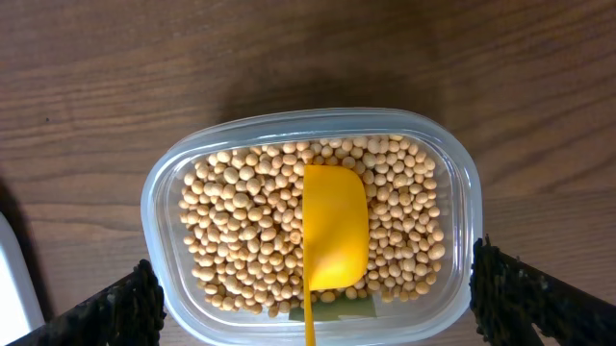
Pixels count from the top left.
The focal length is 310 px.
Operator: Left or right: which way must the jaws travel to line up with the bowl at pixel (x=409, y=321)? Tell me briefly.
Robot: Easy: right.
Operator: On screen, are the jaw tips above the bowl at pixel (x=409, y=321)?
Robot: Yes.
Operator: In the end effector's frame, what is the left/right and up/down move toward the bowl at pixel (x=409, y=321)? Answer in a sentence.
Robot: You'd move 2.2 inches right and 2.7 inches down.
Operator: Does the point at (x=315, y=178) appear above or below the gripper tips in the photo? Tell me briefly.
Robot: In the photo, the point at (x=315, y=178) is above the gripper tips.
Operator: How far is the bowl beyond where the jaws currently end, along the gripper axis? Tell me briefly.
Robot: About 1.7 inches, forward only.
